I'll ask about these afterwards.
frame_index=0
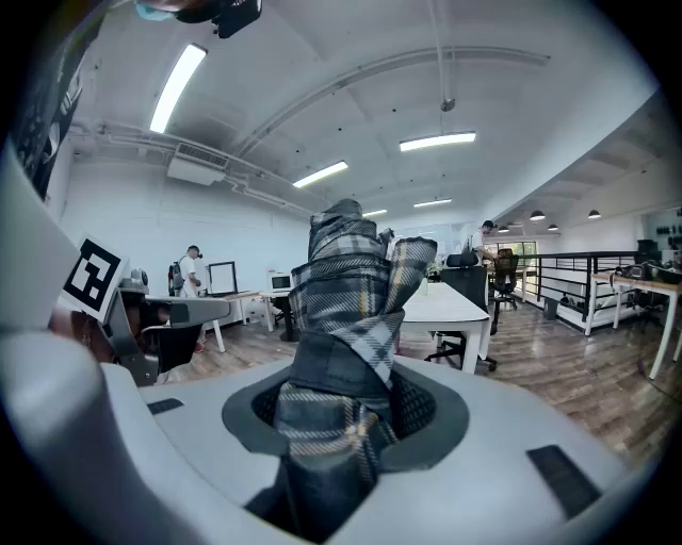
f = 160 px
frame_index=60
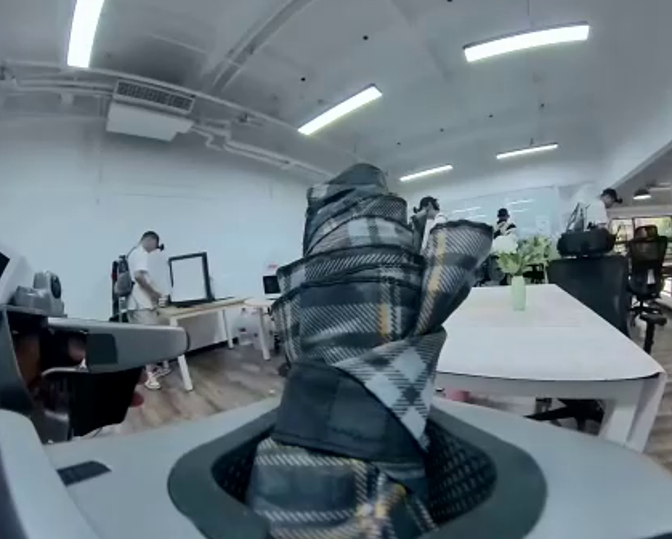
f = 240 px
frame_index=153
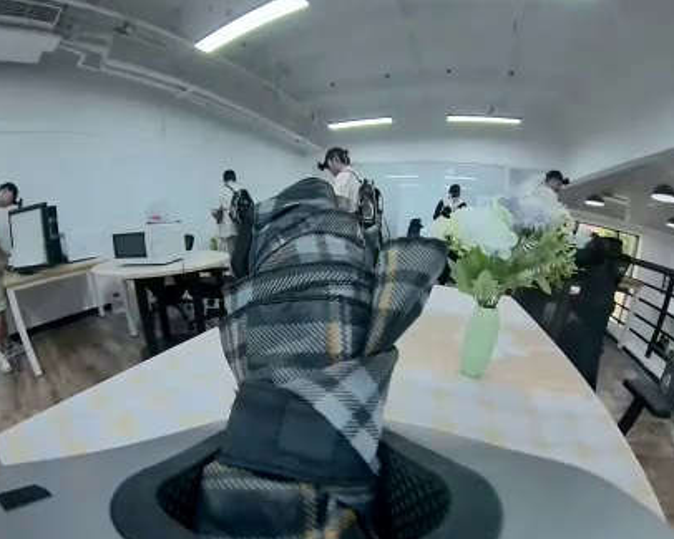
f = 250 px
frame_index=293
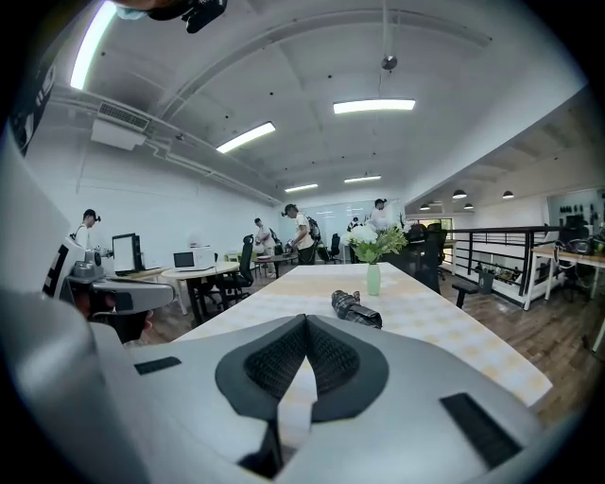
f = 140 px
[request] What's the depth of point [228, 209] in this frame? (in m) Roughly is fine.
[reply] About 4.4 m.
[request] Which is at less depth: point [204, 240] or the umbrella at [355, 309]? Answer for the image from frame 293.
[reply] The umbrella at [355, 309].
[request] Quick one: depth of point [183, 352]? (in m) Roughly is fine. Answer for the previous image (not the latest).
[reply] About 0.5 m.
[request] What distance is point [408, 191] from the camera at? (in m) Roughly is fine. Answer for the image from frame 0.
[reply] About 6.0 m.
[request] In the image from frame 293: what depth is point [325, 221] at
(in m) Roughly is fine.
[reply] About 6.6 m.
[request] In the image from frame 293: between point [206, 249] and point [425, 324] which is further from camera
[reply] Point [206, 249].
